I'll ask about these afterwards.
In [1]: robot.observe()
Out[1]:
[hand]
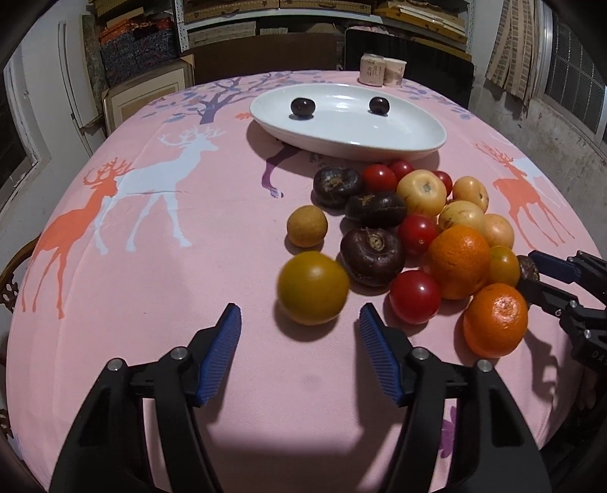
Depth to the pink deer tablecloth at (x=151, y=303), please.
5.0 inches
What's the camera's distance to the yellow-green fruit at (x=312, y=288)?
4.1 inches
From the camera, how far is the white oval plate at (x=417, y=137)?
10.3 inches
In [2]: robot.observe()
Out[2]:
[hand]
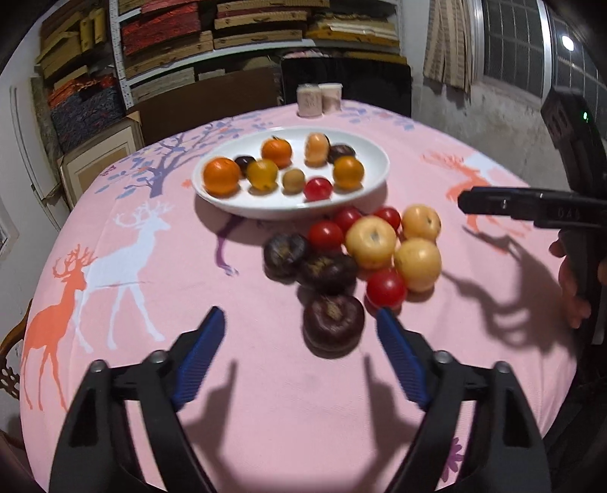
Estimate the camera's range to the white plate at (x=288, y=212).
8.1 inches
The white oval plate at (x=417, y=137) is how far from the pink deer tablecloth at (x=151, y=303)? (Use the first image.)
13.6 inches
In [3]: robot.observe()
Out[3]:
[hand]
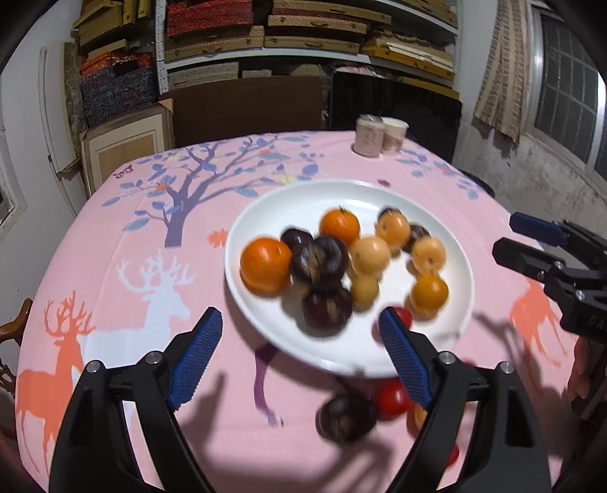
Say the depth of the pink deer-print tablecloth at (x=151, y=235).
10.5 inches
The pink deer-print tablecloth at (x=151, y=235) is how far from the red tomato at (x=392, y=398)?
12.6 inches
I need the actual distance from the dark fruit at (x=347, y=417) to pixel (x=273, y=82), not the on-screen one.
53.1 inches
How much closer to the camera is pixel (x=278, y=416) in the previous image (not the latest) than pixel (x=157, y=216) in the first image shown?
2.4 inches
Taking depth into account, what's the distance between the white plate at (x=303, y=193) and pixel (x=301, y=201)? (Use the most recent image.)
0.5 inches
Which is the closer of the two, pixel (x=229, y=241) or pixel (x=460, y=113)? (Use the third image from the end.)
pixel (x=229, y=241)
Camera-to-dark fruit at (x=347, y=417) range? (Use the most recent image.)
4.8 inches
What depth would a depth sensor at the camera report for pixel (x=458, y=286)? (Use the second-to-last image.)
6.7 inches
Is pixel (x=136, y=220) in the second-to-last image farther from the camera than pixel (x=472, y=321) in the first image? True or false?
true
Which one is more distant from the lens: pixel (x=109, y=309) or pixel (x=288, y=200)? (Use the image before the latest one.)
pixel (x=288, y=200)
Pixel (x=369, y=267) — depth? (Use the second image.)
7.0 inches
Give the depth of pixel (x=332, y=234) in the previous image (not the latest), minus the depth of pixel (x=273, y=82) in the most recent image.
-32.1 inches
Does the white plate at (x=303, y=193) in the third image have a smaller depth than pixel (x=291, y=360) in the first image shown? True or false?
false
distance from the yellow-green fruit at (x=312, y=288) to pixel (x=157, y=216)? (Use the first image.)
6.1 inches
